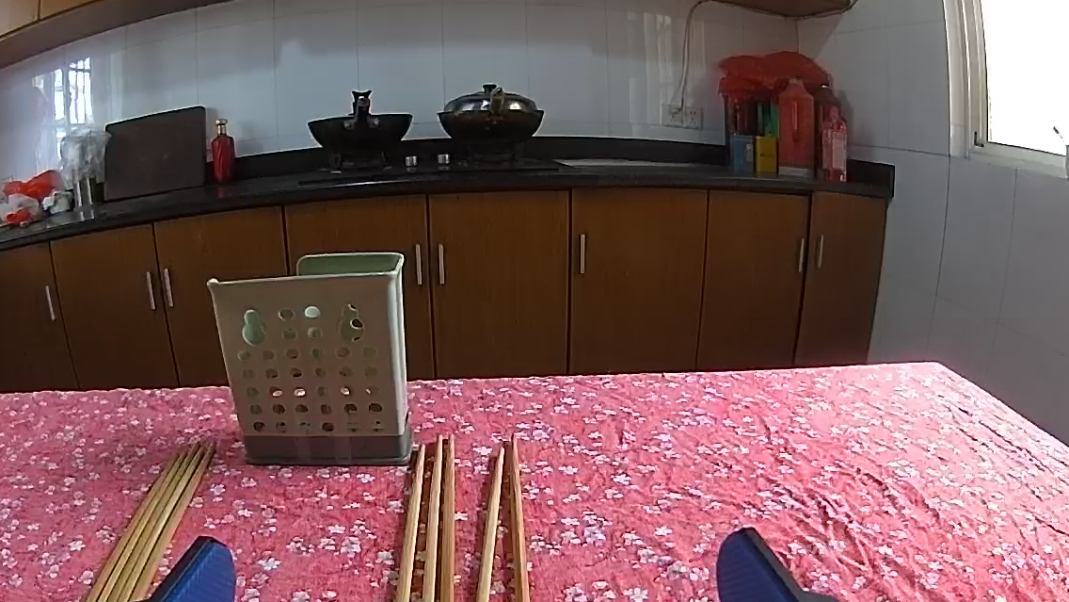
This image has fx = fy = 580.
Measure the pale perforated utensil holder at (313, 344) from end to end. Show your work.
True size ≈ 15.2 cm
Edge pixels: (305, 256), (314, 464)
Apparent size = √((314 − 305)² + (464 − 256)²) = 208 px
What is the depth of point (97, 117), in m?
1.664
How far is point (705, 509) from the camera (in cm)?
34.6
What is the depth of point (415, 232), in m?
1.439
